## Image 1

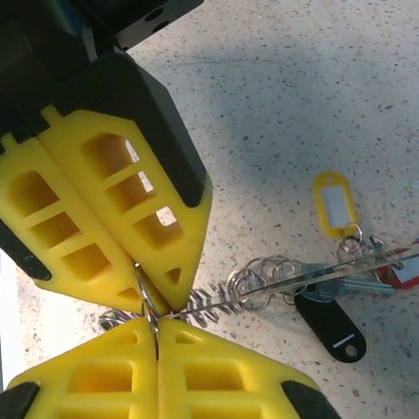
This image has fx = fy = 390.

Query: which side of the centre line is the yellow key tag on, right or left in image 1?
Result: Right.
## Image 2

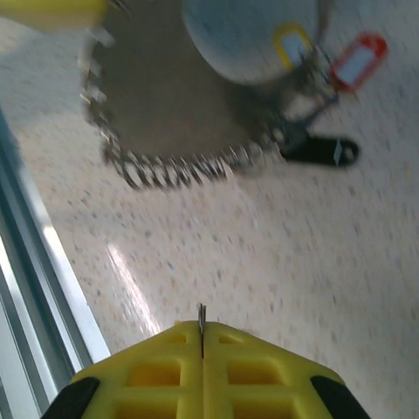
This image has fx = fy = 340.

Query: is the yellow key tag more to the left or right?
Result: Right.
